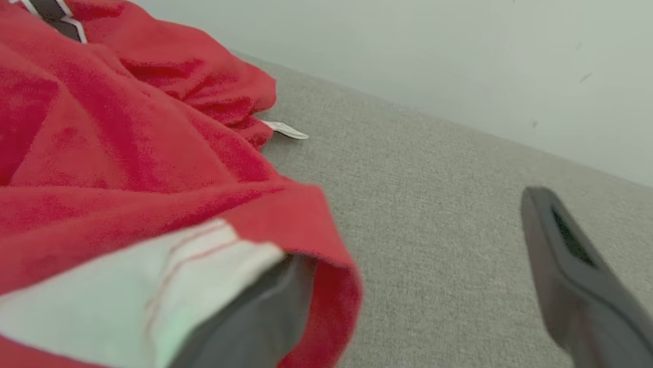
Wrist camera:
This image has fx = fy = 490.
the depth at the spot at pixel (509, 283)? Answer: 25.9 centimeters
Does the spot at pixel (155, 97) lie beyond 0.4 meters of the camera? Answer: no
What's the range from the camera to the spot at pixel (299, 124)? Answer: 32.1 centimeters
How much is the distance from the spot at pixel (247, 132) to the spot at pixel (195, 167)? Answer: 7.4 centimeters
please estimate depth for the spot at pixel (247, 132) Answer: 26.9 centimeters
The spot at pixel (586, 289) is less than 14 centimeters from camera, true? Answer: yes
